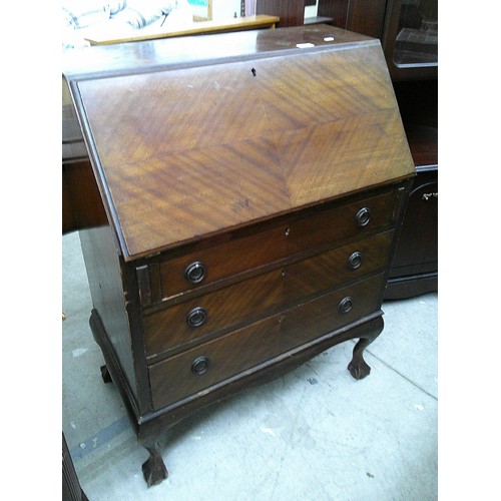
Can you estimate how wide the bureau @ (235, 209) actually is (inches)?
It's about 28.7 in across.
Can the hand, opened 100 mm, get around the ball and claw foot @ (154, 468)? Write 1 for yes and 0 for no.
1
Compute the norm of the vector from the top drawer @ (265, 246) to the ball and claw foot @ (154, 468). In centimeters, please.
approx 67.6 cm
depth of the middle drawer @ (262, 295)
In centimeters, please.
174.7 cm, roughly.
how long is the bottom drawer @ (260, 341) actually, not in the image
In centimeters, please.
I'd guess 64.0 cm.
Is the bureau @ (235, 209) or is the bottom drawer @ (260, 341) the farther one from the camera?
My answer is the bottom drawer.
